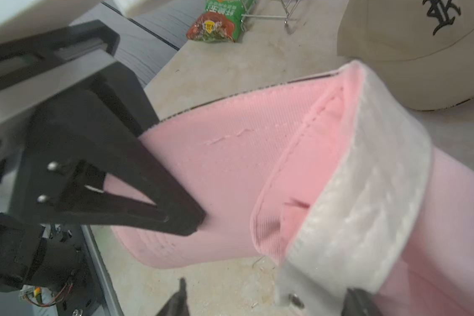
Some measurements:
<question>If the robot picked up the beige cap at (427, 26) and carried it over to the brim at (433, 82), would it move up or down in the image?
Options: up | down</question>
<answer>down</answer>
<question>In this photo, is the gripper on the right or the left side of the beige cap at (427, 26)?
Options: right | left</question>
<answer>left</answer>
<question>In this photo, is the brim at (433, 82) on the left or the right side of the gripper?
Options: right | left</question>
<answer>right</answer>
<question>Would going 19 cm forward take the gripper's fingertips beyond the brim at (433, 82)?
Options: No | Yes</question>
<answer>No</answer>
